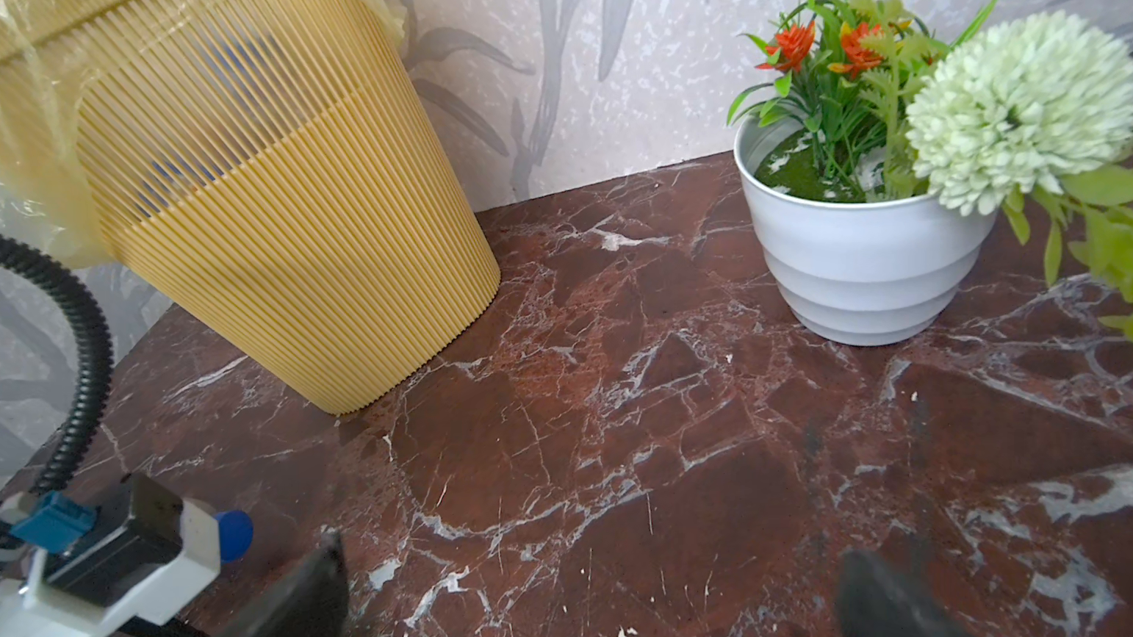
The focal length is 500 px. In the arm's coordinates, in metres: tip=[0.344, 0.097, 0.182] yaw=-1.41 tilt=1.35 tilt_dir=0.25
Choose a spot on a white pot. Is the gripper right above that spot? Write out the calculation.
White pot: pixel (870, 264)
Going straight down, the gripper lands: below the image
Offset right in the image ≈ 0.114 m
Offset up in the image ≈ 0.148 m
Image right, in the arm's axes = (cos(yaw), sin(yaw)) = (cos(-1.41), sin(-1.41)) = (0.160, -0.987)
Image up, in the arm's axes = (-sin(yaw), cos(yaw)) = (0.987, 0.160)
Move = offset right × image right + offset up × image up = 0.114 × (0.160, -0.987) + 0.148 × (0.987, 0.160) = (0.164, -0.089) m
New position = tip + move = (0.344, 0.097) + (0.164, -0.089) = (0.508, 0.008) m
Distance to move = √(0.164² + (-0.089)²) = 0.187 m
Lined up (within 0.02 m)? 0.187 ≥ 0.02, so no
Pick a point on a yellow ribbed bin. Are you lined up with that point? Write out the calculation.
Yellow ribbed bin: pixel (174, 81)
Going straight down, the gripper lands: below the image
Offset right in the image ≈ -0.195 m
Offset up in the image ≈ 0.227 m
Image right, in the arm's axes = (cos(yaw), sin(yaw)) = (cos(-1.41), sin(-1.41)) = (0.160, -0.987)
Image up, in the arm's axes = (-sin(yaw), cos(yaw)) = (0.987, 0.160)
Move = offset right × image right + offset up × image up = -0.195 × (0.160, -0.987) + 0.227 × (0.987, 0.160) = (0.193, 0.229) m
New position = tip + move = (0.344, 0.097) + (0.193, 0.229) = (0.537, 0.326) m
Distance to move = √(0.193² + 0.229²) = 0.299 m
Lined up (within 0.02 m)? 0.299 ≥ 0.02, so no
